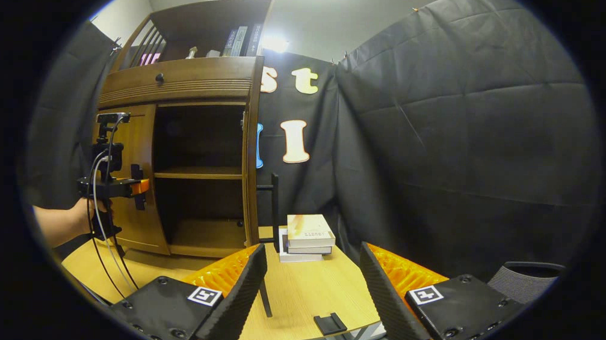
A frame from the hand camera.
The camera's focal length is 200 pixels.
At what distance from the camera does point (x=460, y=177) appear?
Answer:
46.3 cm.
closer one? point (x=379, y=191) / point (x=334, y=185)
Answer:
Point (x=379, y=191).
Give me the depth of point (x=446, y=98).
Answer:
48.2 cm.
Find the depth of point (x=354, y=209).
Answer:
108.1 cm.
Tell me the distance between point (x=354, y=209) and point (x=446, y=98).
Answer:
82.5 cm.
